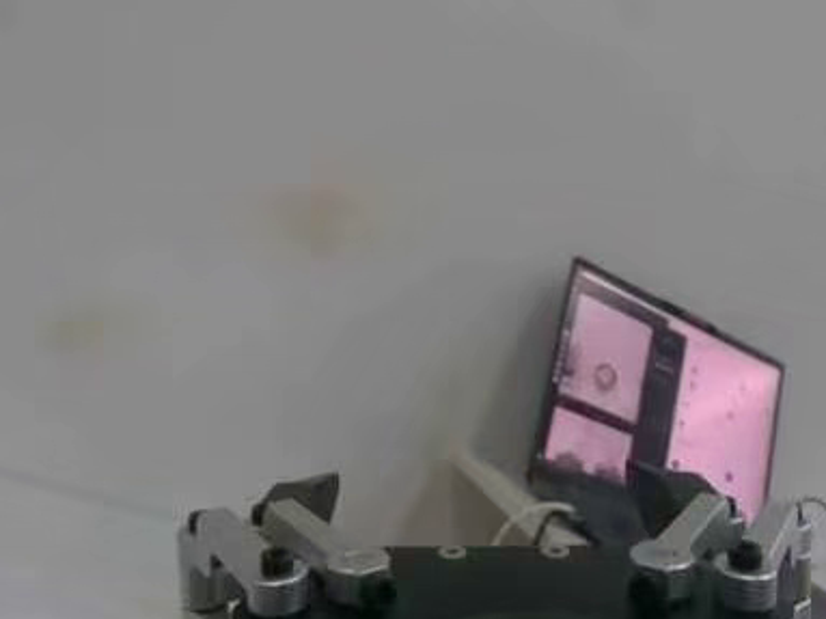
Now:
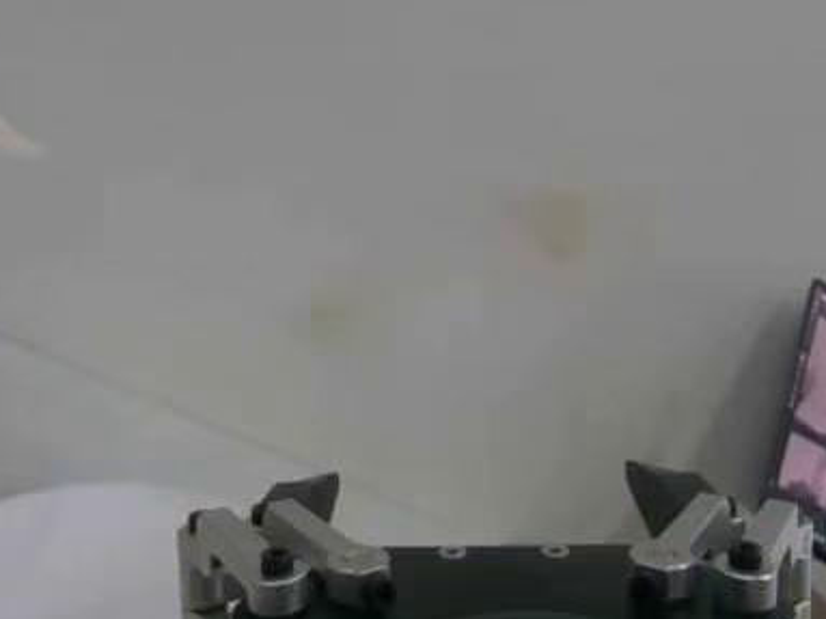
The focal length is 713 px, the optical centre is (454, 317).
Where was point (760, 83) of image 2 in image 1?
[509, 70]
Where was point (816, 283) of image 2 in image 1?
[576, 261]
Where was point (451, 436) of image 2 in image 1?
[221, 441]
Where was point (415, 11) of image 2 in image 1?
[136, 3]
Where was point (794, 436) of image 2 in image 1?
[559, 410]
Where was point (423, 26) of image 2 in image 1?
[147, 19]
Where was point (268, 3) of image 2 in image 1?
out of view
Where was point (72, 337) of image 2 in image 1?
out of view
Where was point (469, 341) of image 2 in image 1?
[230, 344]
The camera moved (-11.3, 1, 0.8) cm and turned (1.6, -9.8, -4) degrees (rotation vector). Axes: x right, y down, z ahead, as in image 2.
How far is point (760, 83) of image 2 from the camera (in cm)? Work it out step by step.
Same point in image 1: (509, 70)
Lens distortion: small
With the camera's turn undone = (509, 70) rotated by (-1.6, 9.8, 4) degrees = (650, 94)
Disparity in x = 650 - 760 = -110 px
Pixels from centre = 650 - 454 = 196 px
Depth = (focal length * move right - pixels from centre * move ahead) / disparity = (713 * (-11.3) - 196 * 0.8) / (-110) = (-8056.9 - 156.8) / (-110) = -8213.7 / (-110) = 74.7 cm
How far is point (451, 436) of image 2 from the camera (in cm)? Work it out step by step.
Same point in image 1: (221, 441)
Lens distortion: small
With the camera's turn undone = (221, 441) rotated by (-1.6, 9.8, 4) degrees = (341, 444)
Disparity in x = 341 - 451 = -110 px
Pixels from centre = 341 - 454 = -113 px
Depth = (focal length * move right - pixels from centre * move ahead) / disparity = (713 * (-11.3) - (-113) * 0.8) / (-110) = (-8056.9 - (-90.4)) / (-110) = -7966.5 / (-110) = 72.4 cm
